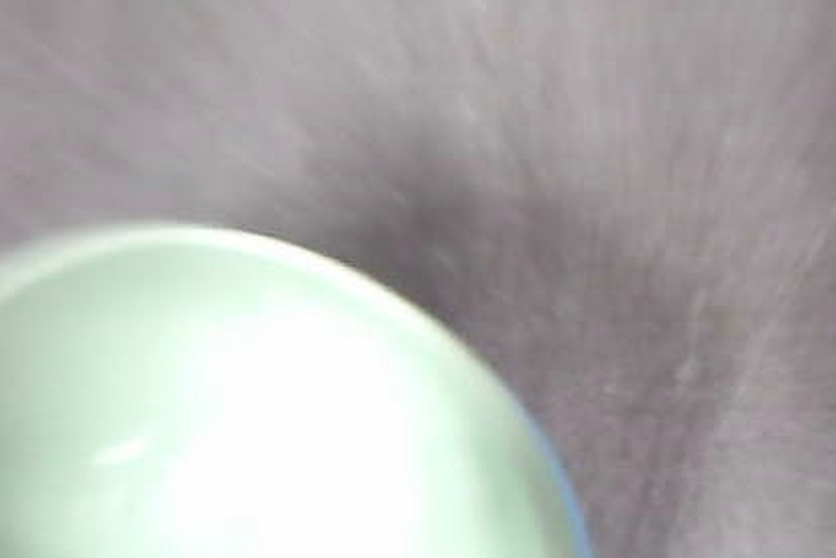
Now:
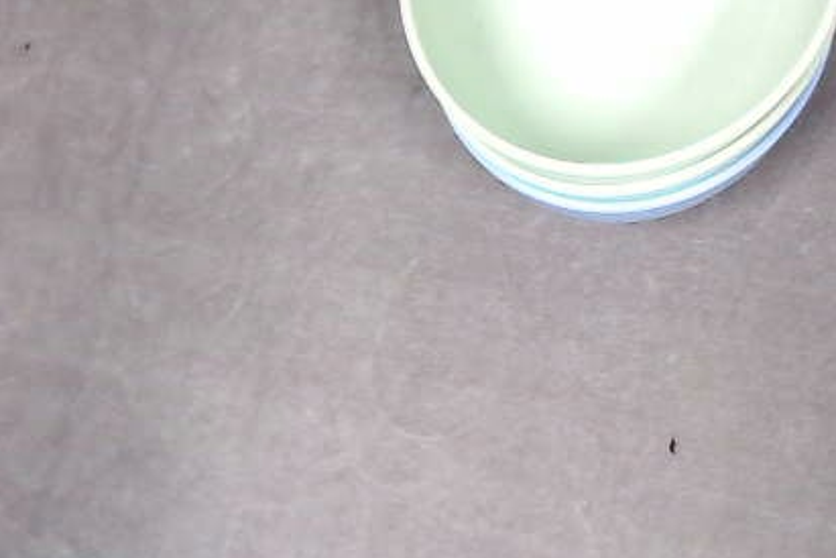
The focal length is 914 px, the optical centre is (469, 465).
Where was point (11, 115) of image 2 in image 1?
out of view
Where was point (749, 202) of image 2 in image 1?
out of view
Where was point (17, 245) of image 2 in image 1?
out of view
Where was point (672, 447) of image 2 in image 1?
out of view
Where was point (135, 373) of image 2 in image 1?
out of view
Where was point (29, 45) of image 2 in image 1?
out of view
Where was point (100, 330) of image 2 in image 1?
out of view
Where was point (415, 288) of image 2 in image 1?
out of view
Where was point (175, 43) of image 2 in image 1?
out of view
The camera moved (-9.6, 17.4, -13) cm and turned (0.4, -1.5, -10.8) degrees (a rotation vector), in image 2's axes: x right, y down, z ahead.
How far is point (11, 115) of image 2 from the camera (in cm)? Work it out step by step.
In image 1: out of view, so can't triangulate
Depth ≈ 42.5 cm
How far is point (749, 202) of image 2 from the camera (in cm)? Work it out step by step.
In image 1: out of view, so can't triangulate
Depth ≈ 35.0 cm
